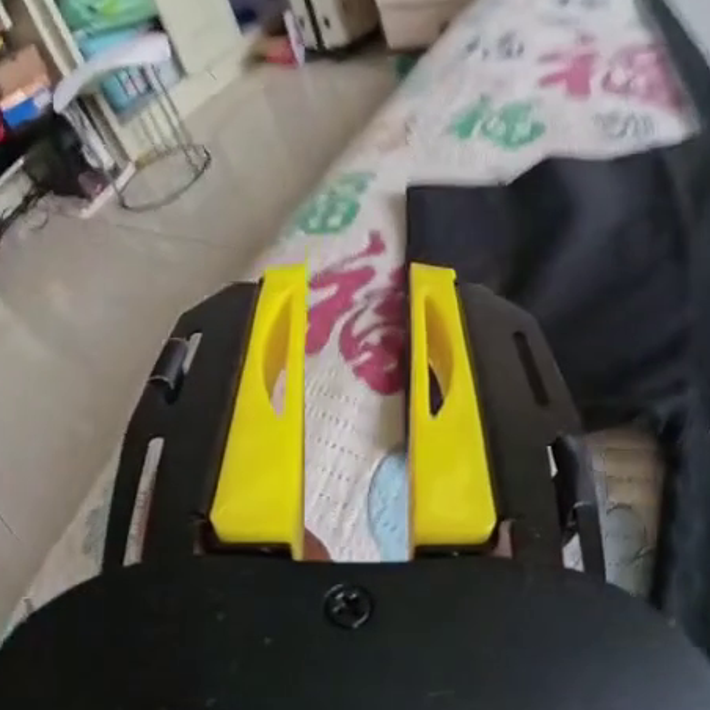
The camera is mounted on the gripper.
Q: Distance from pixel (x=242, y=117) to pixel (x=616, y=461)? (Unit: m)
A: About 3.35m apart.
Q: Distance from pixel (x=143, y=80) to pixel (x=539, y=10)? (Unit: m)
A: About 3.20m apart.
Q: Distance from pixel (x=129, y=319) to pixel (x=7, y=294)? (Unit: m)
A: About 1.36m apart.
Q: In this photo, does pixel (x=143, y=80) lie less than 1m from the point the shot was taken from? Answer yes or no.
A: No.
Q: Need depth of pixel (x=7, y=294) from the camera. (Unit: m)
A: Approximately 2.50m.
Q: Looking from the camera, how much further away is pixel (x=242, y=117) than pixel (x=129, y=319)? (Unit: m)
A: Close to 0.86m.
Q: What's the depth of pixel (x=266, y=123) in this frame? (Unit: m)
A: That's 2.76m.
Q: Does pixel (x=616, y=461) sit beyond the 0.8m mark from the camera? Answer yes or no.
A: No.
